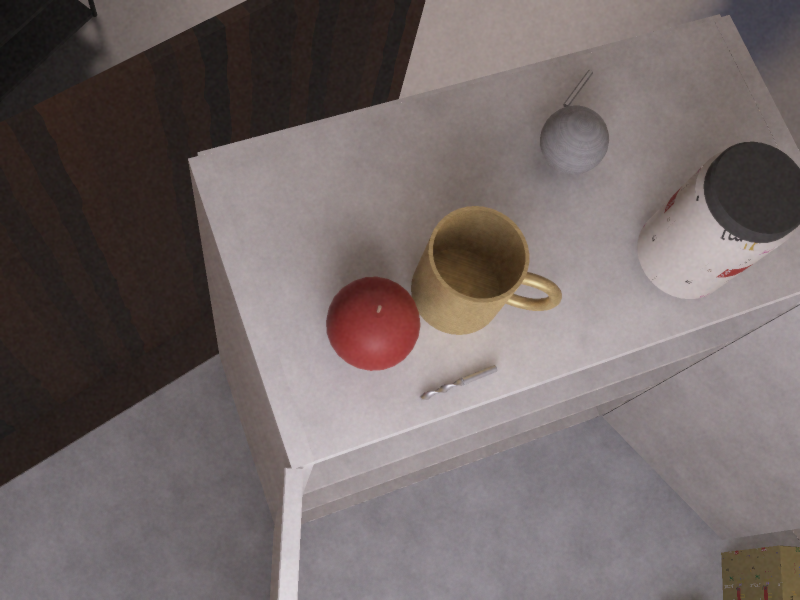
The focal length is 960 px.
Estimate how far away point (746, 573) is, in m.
1.330
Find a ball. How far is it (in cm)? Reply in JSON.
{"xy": [574, 139], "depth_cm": 77.6}
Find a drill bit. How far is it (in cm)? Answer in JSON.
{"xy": [460, 382], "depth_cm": 75.2}
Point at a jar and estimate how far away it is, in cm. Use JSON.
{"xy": [722, 220], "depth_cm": 68.0}
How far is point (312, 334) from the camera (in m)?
0.752
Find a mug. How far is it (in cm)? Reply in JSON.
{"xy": [475, 270], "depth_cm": 78.3}
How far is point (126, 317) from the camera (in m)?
1.966
